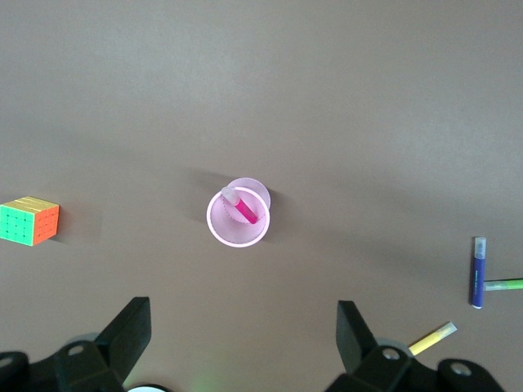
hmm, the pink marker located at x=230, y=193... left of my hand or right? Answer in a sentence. The pink marker located at x=230, y=193 lies to the gripper's left.
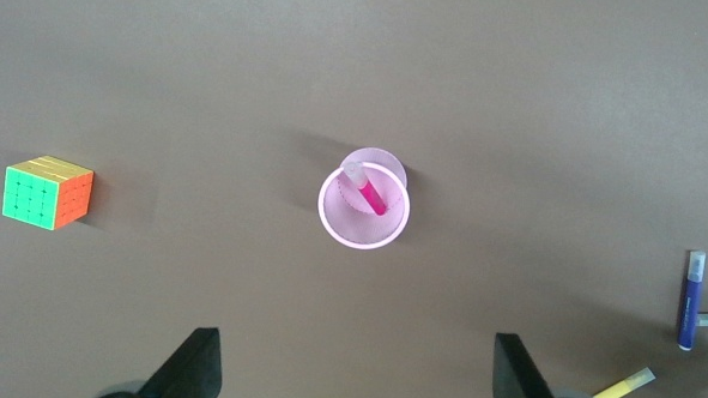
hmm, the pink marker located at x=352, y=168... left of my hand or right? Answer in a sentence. The pink marker located at x=352, y=168 lies to the gripper's left.
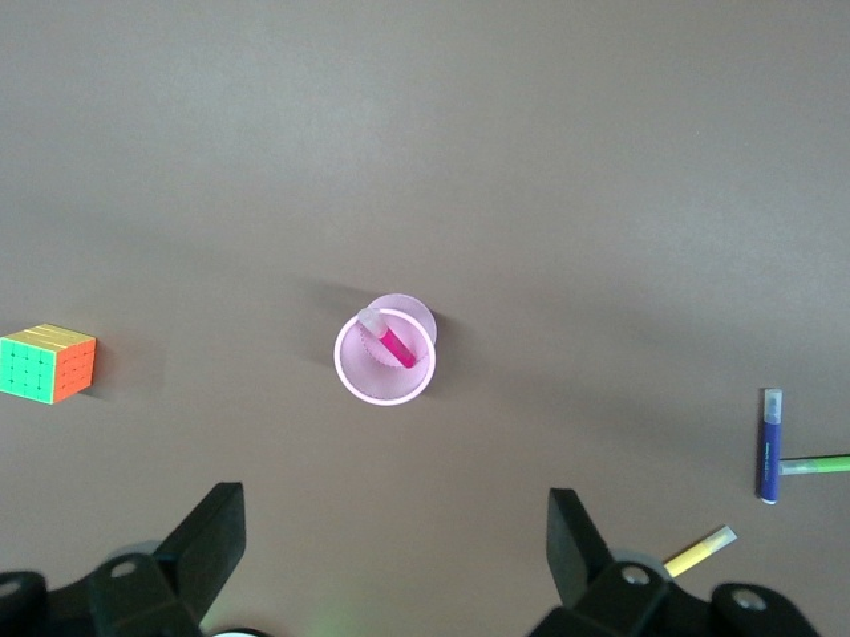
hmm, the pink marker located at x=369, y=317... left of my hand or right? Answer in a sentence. The pink marker located at x=369, y=317 lies to the gripper's left.
